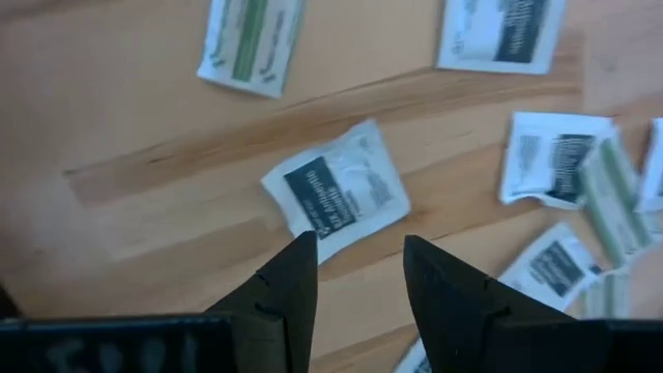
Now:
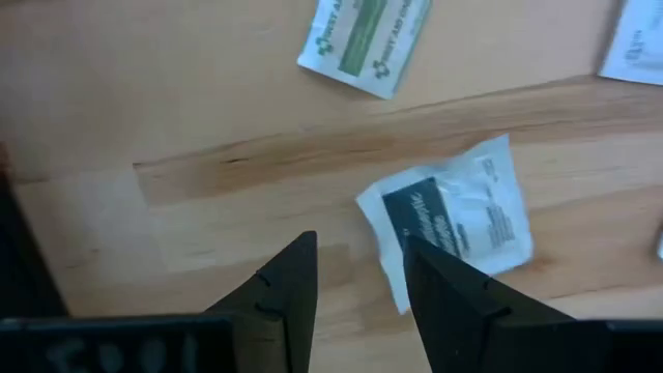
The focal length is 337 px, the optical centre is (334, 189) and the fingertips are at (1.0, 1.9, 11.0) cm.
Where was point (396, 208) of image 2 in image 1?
[296, 184]
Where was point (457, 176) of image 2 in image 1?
[340, 154]
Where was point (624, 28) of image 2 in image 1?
[448, 30]
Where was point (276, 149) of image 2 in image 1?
[190, 147]
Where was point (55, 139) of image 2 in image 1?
out of view
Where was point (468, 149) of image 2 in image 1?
[345, 132]
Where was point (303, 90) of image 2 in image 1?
[204, 97]
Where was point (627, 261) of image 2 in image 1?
[481, 204]
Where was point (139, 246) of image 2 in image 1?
[81, 242]
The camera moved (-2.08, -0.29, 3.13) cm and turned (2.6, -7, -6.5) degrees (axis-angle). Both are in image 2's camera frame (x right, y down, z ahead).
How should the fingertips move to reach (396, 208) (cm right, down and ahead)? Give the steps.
In image 1: (296, 184)
Lens distortion: small
With the camera's turn undone = (296, 184) rotated by (-2.6, 7, 6.5) degrees = (337, 197)
Parallax in x = 337 - 396 = -59 px
Pixels from centre = 337 - 334 = 3 px
Depth = (focal length * move right - pixels from centre * move ahead) / parallax = (337 * (-2.08) - 3 * 3.13) / (-59) = (-700.96 - 9.39) / (-59) = -710.35 / (-59) = 12.0 cm
Right of the camera = (x - centre x) * depth / focal length = (396 - 334) * 12.0 / 337 = 2.2 cm
Down from the camera = (y - centre y) * depth / focal length = (208 - 189) * 12.0 / 337 = 0.7 cm
Offset = (right, down, depth) - fingertips = (2.2, 0.7, 12.0) - (1.0, 1.9, 11.0) = (1.2, -1.2, 1.0) cm
Is that point where the fingertips would close? maybe
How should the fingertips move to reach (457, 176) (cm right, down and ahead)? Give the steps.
In image 1: (340, 154)
Lens distortion: small
With the camera's turn undone = (340, 154) rotated by (-2.6, 7, 6.5) degrees = (384, 172)
Parallax in x = 384 - 457 = -73 px
Pixels from centre = 384 - 334 = 50 px
Depth = (focal length * move right - pixels from centre * move ahead) / parallax = (337 * (-2.08) - 50 * 3.13) / (-73) = (-700.96 - 156.5) / (-73) = -857.46 / (-73) = 11.7 cm
Right of the camera = (x - centre x) * depth / focal length = (457 - 334) * 11.7 / 337 = 4.3 cm
Down from the camera = (y - centre y) * depth / focal length = (176 - 189) * 11.7 / 337 = -0.5 cm
Offset = (right, down, depth) - fingertips = (4.3, -0.5, 11.7) - (1.0, 1.9, 11.0) = (3.3, -2.4, 0.7) cm
Is that point where the fingertips would close? no
